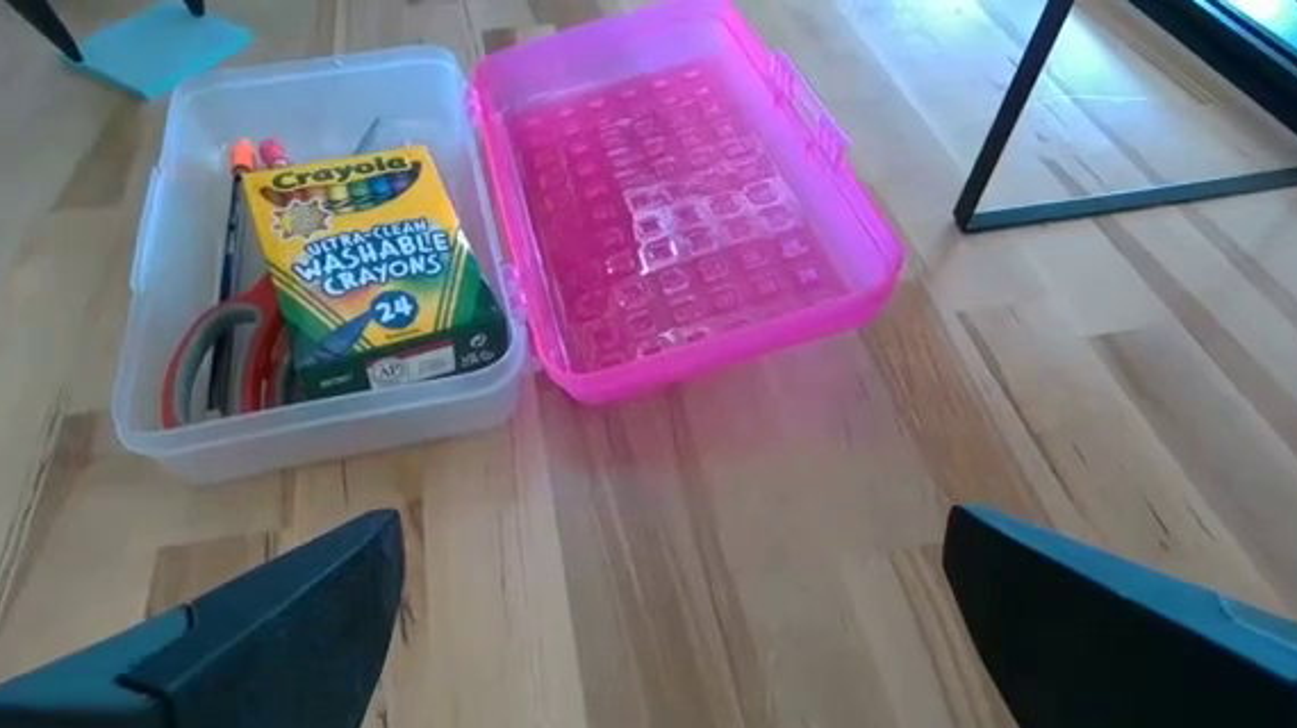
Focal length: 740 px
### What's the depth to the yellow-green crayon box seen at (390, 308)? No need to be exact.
10 in

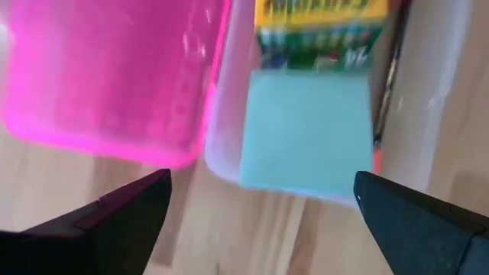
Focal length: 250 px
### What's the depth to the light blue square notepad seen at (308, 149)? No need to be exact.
6 in

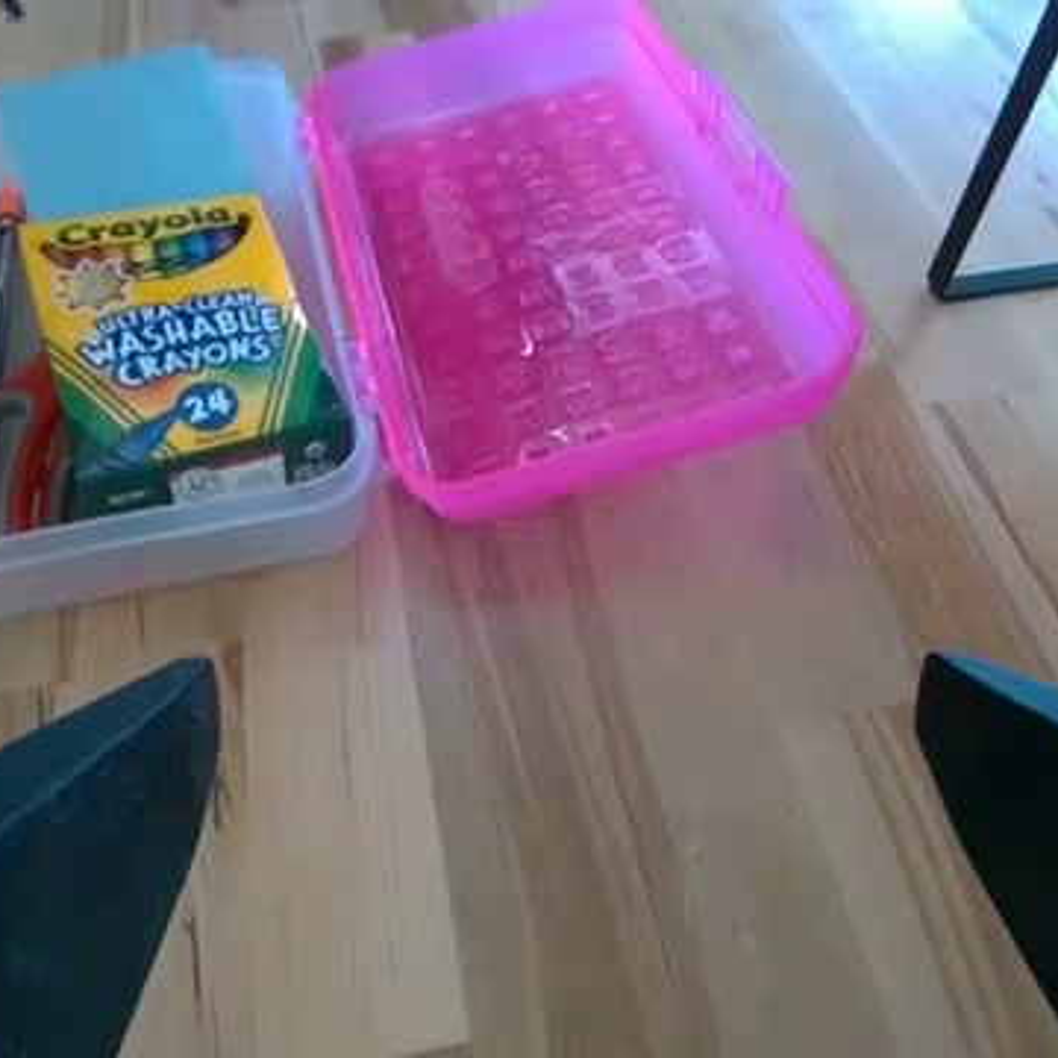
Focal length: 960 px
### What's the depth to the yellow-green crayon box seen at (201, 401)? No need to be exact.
10 in

